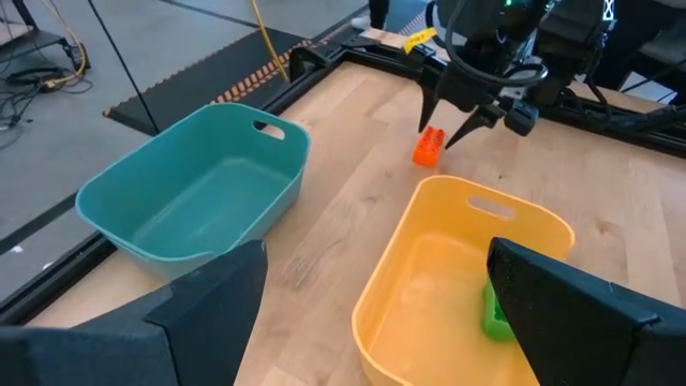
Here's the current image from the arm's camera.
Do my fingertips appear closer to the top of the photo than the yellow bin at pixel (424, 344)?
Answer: Yes.
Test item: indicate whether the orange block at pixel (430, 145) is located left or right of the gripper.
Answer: Right.
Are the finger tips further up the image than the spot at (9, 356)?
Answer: Yes.
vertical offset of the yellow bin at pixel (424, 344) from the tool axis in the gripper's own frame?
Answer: 171 mm down.
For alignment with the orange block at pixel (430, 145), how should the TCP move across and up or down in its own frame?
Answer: 104 mm right and 41 mm down.
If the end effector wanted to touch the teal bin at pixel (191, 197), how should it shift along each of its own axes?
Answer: 192 mm left, 85 mm down and 283 mm forward.
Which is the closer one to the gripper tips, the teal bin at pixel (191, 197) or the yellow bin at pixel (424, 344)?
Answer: The yellow bin.
